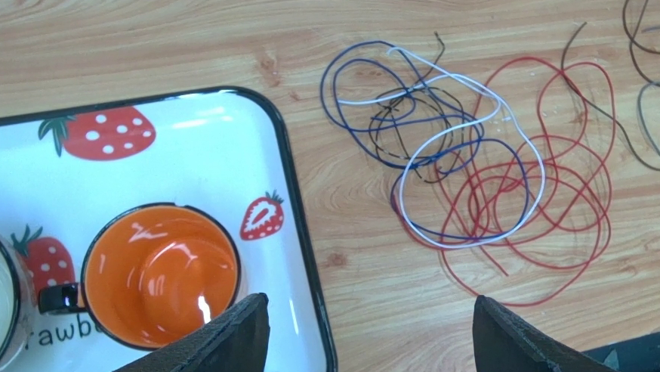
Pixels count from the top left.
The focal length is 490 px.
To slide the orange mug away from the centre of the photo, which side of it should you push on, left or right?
right
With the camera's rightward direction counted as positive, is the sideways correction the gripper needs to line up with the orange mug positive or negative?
negative
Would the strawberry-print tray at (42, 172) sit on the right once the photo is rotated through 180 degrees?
yes
